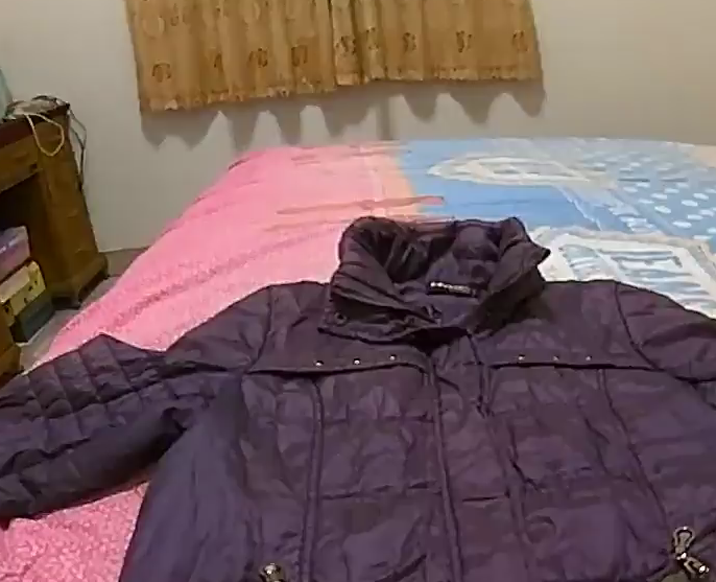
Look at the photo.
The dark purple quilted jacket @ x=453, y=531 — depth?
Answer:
31.6cm
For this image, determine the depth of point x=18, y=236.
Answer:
191.9cm
